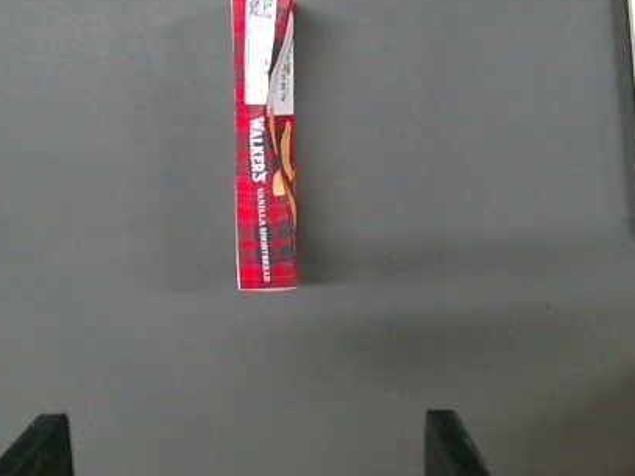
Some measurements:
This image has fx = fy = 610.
Looking through the camera, the point at [322, 400] is about 55.3 cm away.
The point at [403, 163] and the point at [322, 400] are 22.5 cm apart.
In this image, the depth of the point at [403, 163] is roughly 51.1 cm.
Along the camera's viewing axis, the point at [604, 284] is 54.1 cm out.
Seen from the camera, the point at [75, 358] lies at a depth of 53.6 cm.
Between the point at [75, 358] and the point at [194, 392], the distance is 11.1 cm.
